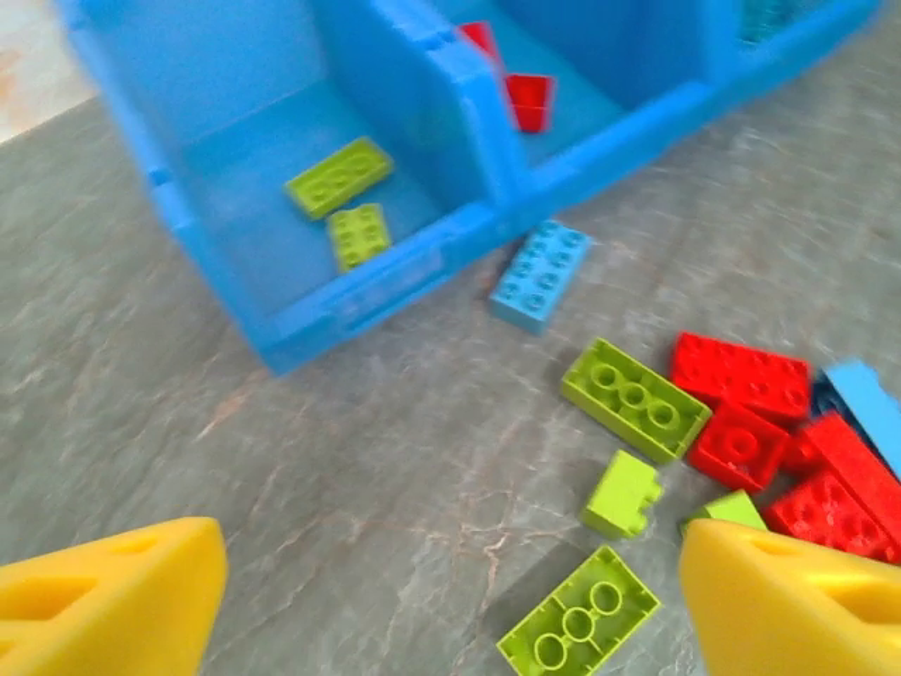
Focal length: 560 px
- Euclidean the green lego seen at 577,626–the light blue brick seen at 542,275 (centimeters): 17.3
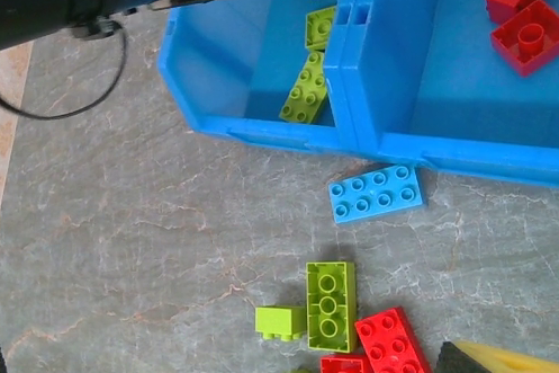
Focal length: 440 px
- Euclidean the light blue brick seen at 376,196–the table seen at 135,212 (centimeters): 27.0
